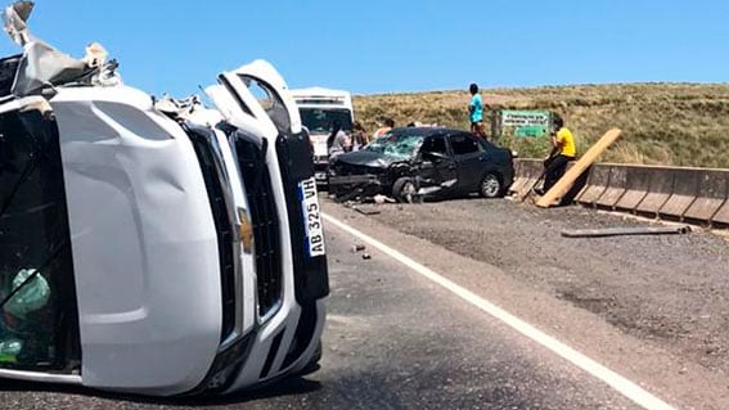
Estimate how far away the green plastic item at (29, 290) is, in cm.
514.1
